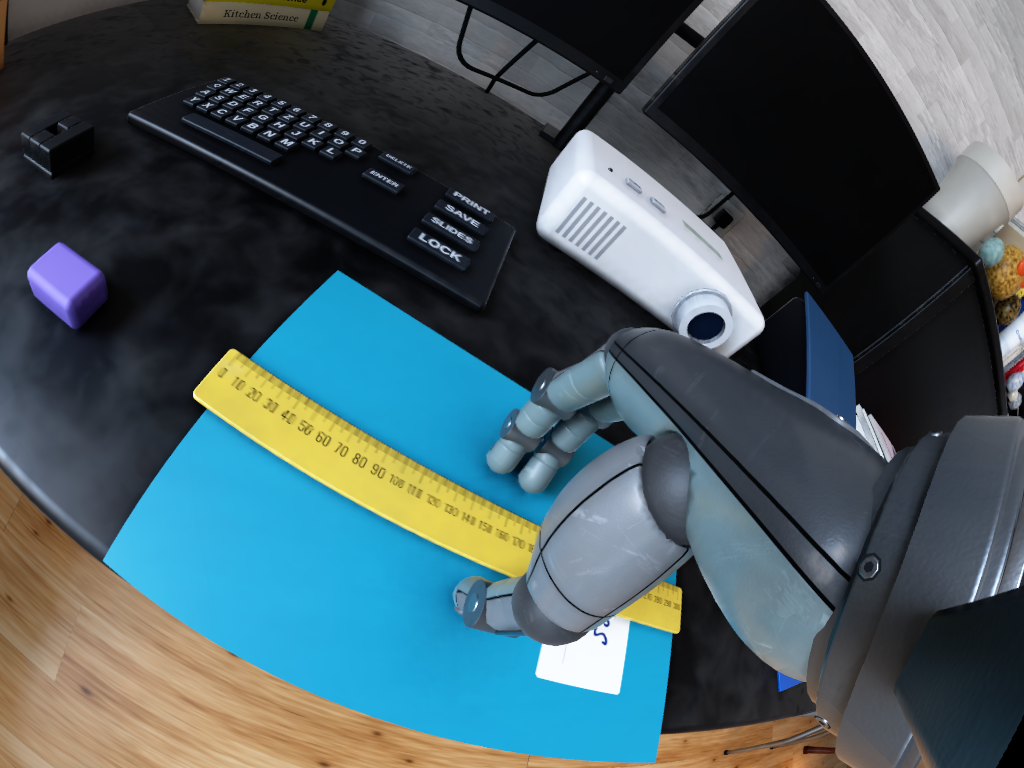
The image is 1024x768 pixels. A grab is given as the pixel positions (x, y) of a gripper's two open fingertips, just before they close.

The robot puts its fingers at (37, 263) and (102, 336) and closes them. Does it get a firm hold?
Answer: Yes

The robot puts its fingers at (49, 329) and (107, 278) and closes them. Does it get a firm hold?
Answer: Yes

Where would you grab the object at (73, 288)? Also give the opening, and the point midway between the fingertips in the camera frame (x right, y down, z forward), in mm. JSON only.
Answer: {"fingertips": [[38, 326], [99, 265]], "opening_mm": 51, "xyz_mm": [-235, -48, 126]}

